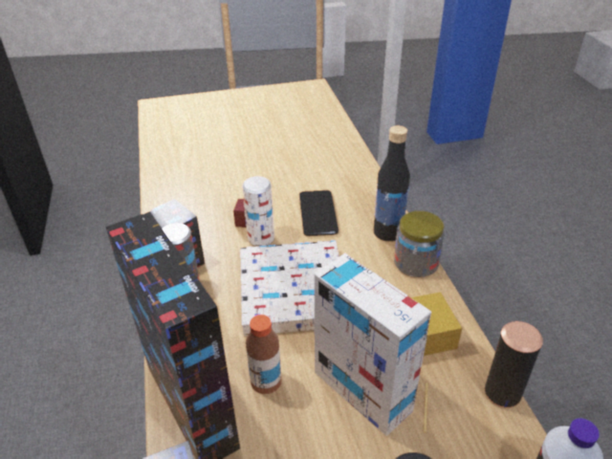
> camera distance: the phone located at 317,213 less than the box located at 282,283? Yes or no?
No
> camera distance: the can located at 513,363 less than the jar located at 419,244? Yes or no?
Yes
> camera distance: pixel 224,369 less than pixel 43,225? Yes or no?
Yes
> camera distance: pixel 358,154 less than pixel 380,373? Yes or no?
No
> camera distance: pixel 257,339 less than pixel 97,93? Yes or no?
Yes
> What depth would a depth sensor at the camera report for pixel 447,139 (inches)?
116.8 inches
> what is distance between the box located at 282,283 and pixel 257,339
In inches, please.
8.5 inches
